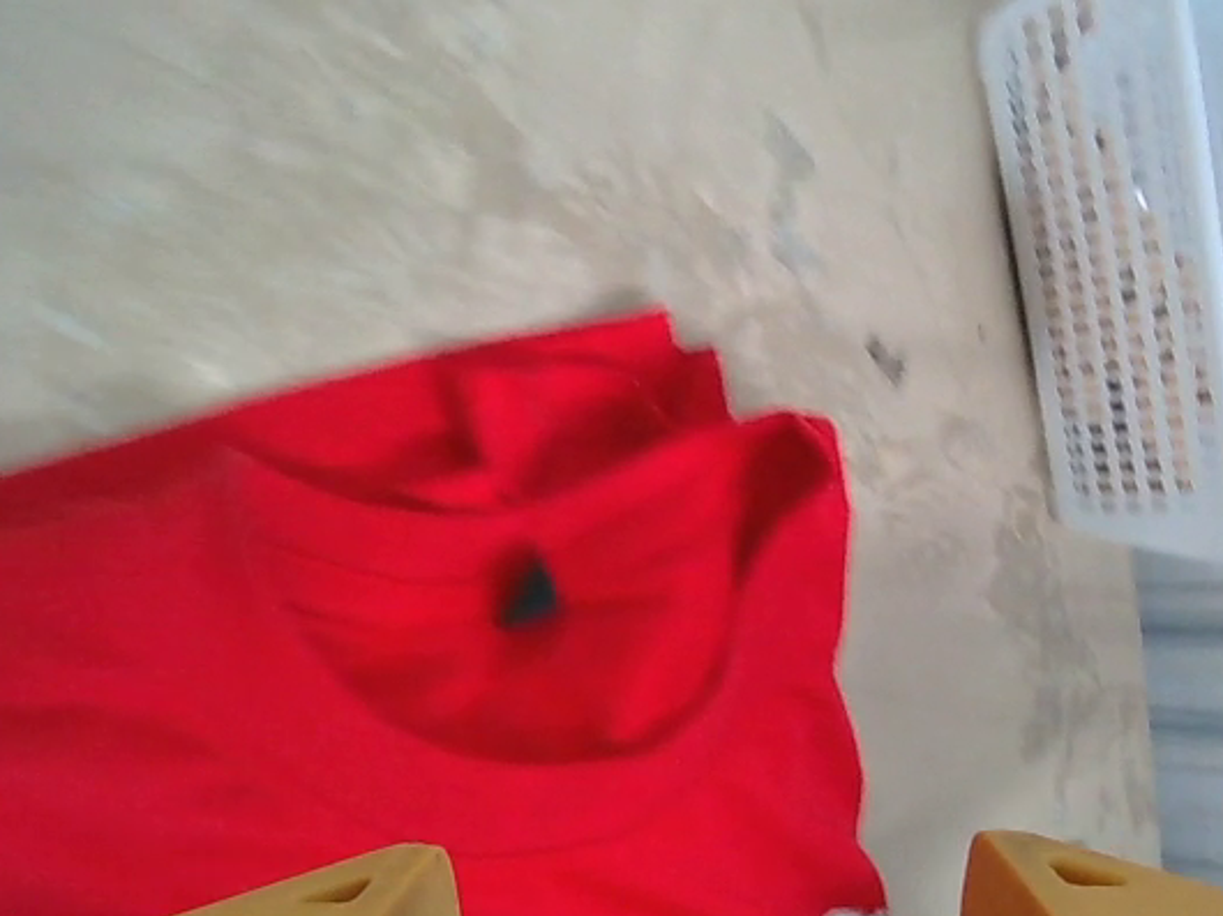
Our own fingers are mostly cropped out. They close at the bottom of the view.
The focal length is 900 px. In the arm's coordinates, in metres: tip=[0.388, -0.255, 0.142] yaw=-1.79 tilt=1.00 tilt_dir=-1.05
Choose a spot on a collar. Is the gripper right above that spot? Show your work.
Collar: at (531, 601)
Where the gripper would land: (245, 787)
Offset right in the picture ≈ 0.060 m
Offset up in the picture ≈ 0.039 m
Picture right, in the arm's axes = (cos(yaw), sin(yaw)) = (cos(-1.79), sin(-1.79)) = (-0.217, -0.976)
Picture up, in the arm's axes = (-sin(yaw), cos(yaw)) = (0.976, -0.217)
Move = offset right × picture right + offset up × picture up = 0.060 × (-0.217, -0.976) + 0.039 × (0.976, -0.217) = (0.025, -0.067) m
Goal = tip + move = (0.388, -0.255) + (0.025, -0.067) = (0.413, -0.322) m
Length of the move = √(0.025² + (-0.067)²) = 0.072 m
Lined up (within 0.02 m)? 0.072 ≥ 0.02, so no
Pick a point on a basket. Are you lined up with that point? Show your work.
Basket: at (1143, 278)
Where the gripper would land: (245, 787)
Offset right in the picture ≈ 0.366 m
Offset up in the picture ≈ 0.212 m
Picture right, in the arm's axes = (cos(yaw), sin(yaw)) = (cos(-1.79), sin(-1.79)) = (-0.217, -0.976)
Picture up, in the arm's axes = (-sin(yaw), cos(yaw)) = (0.976, -0.217)
Move = offset right × picture right + offset up × picture up = 0.366 × (-0.217, -0.976) + 0.212 × (0.976, -0.217) = (0.127, -0.403) m
Goal = tip + move = (0.388, -0.255) + (0.127, -0.403) = (0.515, -0.658) m
Length of the move = √(0.127² + (-0.403)²) = 0.423 m
Lined up (within 0.02 m)? 0.423 ≥ 0.02, so no
